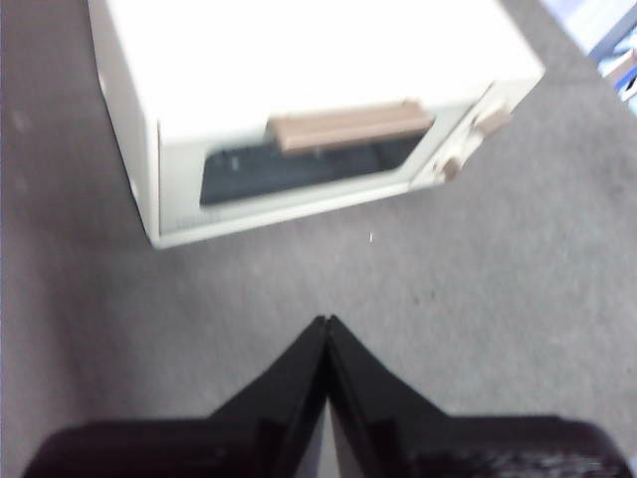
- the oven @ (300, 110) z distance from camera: 32.7 centimeters
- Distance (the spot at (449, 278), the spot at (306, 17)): 32.9 centimeters
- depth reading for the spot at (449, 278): 54.1 centimeters
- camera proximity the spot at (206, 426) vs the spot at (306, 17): the spot at (206, 426)
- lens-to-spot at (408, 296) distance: 51.3 centimeters
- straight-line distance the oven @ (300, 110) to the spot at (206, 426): 29.5 centimeters
